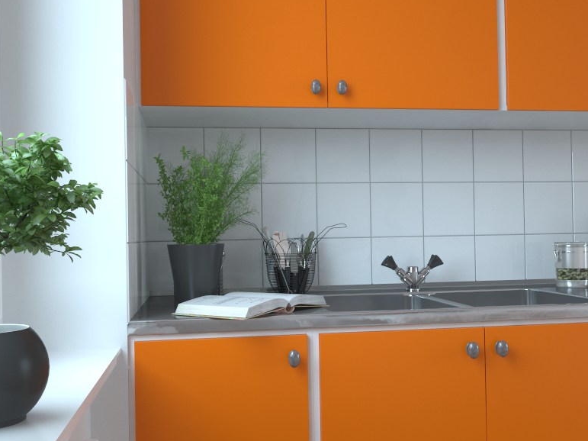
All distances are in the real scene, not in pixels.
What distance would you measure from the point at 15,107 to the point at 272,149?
93 centimetres

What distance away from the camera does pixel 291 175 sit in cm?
227

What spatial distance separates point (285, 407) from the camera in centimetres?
157

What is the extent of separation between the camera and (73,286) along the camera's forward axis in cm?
152

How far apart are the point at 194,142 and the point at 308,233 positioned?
0.48m

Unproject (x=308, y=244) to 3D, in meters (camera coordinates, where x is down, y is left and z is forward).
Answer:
(0.08, -0.05, 2.20)

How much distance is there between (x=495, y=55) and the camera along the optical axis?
6.57ft

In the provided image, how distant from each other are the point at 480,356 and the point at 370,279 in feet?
2.28

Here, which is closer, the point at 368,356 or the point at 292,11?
the point at 368,356

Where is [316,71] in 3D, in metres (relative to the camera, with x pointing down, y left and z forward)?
(-0.42, -0.07, 1.92)

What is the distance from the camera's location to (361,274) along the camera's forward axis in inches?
90.4

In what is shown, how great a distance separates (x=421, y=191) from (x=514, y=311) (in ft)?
2.47

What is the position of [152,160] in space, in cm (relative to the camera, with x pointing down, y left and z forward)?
(-19, 46, 221)

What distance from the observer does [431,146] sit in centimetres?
234

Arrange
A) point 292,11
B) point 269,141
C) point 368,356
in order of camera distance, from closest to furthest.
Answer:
point 368,356
point 292,11
point 269,141

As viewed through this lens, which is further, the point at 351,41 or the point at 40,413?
the point at 351,41

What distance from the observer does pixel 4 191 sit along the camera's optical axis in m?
0.93

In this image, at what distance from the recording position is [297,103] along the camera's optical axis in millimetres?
1914

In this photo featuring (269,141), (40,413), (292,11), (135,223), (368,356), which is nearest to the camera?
(40,413)

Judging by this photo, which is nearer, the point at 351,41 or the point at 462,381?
the point at 462,381

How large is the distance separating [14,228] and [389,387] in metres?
1.00

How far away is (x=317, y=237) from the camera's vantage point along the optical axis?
7.48 ft

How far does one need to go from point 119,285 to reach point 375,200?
41.4 inches
